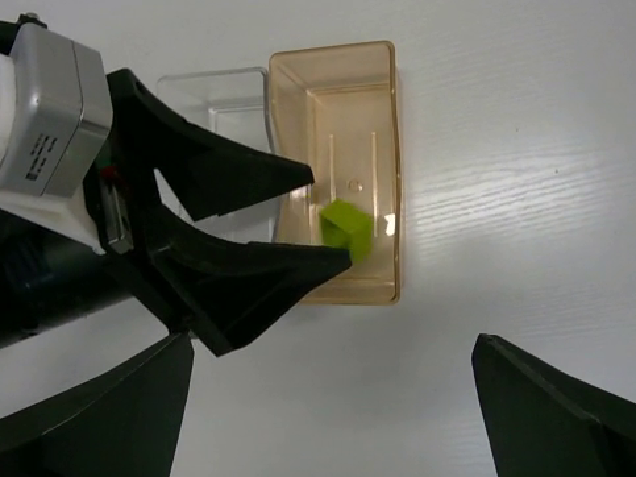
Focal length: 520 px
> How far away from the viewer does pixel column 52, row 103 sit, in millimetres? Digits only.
157
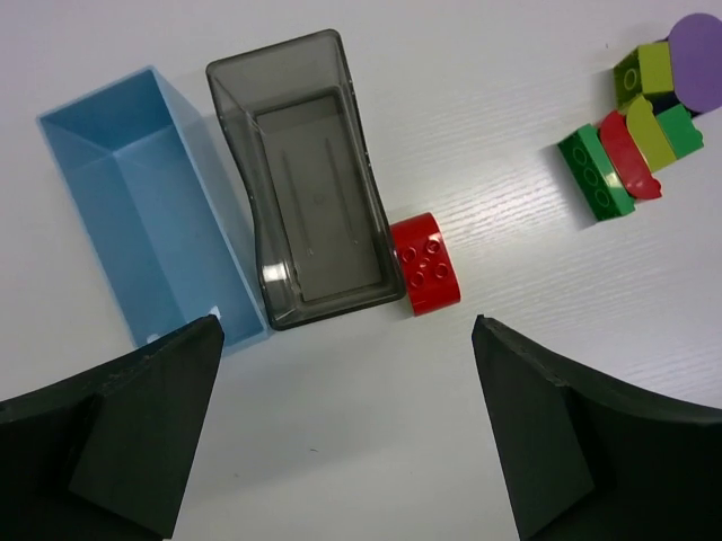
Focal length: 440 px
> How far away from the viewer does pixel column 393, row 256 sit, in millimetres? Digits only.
255
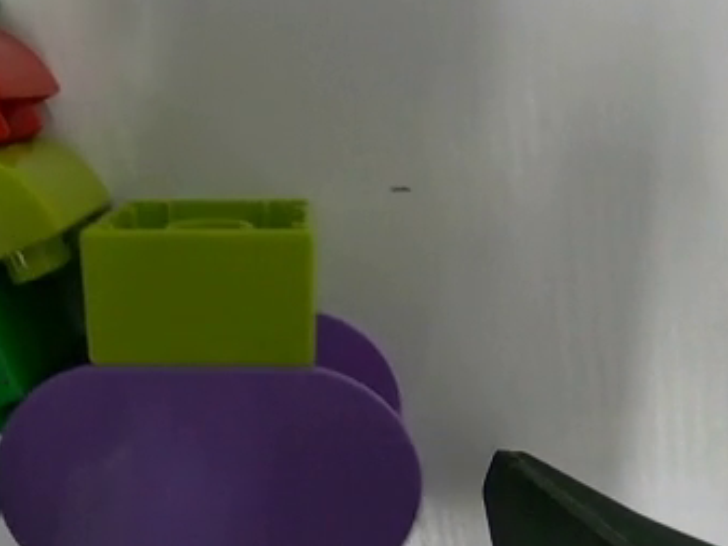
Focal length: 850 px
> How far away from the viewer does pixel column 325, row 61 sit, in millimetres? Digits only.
138
